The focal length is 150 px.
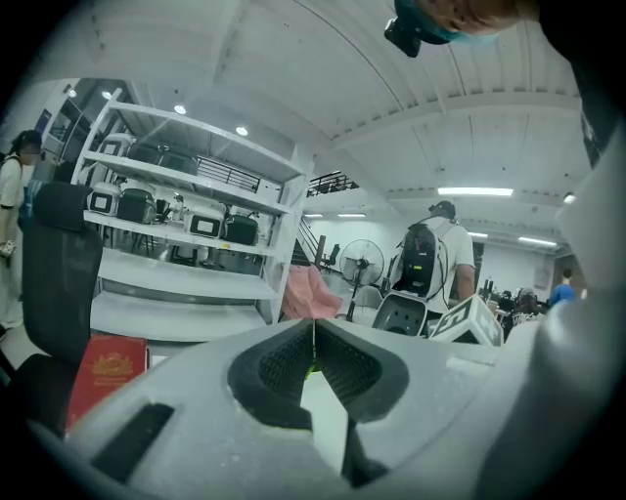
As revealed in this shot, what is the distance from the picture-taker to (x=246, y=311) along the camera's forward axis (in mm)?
1676

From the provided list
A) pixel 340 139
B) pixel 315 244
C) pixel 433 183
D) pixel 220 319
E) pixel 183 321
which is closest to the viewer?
pixel 183 321

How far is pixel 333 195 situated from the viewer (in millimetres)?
5300

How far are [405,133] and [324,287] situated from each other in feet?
8.112

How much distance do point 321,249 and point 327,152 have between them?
319.7cm

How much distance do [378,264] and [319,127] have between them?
253.9cm

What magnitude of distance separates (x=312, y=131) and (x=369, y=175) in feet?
5.198

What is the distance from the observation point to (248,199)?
1.118m

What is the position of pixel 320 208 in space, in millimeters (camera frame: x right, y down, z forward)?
(291, -1637, 6174)

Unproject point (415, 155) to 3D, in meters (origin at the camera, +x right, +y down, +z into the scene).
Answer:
(1.667, -1.497, 1.910)

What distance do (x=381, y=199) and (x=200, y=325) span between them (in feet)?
13.780

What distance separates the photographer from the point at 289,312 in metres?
1.619

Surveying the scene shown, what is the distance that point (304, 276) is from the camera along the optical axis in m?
2.019

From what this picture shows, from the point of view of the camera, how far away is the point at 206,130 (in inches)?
31.46

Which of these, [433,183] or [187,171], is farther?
[433,183]

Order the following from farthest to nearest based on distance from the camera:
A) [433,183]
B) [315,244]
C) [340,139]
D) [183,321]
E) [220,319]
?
1. [315,244]
2. [433,183]
3. [340,139]
4. [220,319]
5. [183,321]

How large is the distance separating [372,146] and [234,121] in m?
2.229

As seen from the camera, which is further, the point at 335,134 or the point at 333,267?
the point at 333,267

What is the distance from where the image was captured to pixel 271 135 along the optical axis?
1994 millimetres

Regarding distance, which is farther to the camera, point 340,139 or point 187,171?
point 340,139

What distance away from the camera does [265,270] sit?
1.810m

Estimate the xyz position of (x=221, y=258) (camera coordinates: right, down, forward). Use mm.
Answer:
(-1954, 248, 2839)

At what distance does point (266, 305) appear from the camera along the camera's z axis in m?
1.701
